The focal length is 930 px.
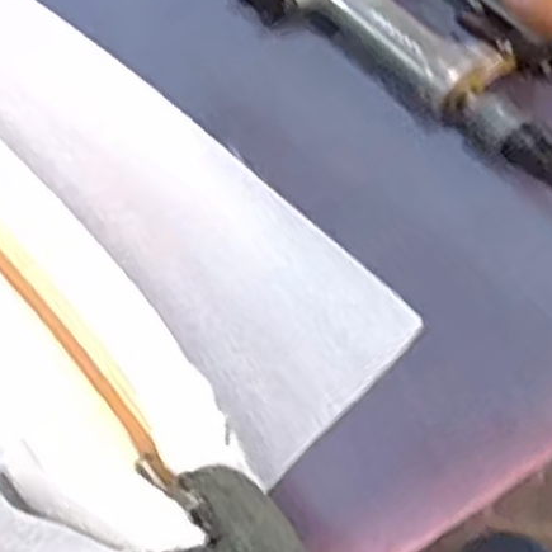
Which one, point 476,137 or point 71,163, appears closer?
point 71,163

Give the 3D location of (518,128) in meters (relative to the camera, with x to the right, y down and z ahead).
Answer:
(0.136, -0.083, 0.509)

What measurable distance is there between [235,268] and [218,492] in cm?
10.7

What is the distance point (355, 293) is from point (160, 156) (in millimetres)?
93

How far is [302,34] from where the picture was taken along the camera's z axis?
1.914 feet

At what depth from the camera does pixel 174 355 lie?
280 millimetres

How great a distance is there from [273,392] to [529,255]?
0.239 metres

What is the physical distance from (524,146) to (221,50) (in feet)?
0.665

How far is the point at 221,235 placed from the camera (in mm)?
346

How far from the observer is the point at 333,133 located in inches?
21.40

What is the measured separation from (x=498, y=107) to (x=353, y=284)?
21.6cm

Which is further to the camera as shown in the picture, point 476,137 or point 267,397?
point 476,137

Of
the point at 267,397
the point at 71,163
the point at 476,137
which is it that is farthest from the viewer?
the point at 476,137

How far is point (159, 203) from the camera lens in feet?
1.145

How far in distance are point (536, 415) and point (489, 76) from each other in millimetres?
200

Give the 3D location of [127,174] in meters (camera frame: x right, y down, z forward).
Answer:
(-0.055, -0.039, 0.354)

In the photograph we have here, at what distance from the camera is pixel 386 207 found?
1.706 feet

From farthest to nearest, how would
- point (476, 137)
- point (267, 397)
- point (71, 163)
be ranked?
point (476, 137)
point (71, 163)
point (267, 397)

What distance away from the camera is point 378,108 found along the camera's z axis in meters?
0.553

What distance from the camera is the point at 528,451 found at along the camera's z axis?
467mm

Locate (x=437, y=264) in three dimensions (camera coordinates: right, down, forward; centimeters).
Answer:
(8.7, -0.6, 49.9)

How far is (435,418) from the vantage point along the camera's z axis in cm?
47.0
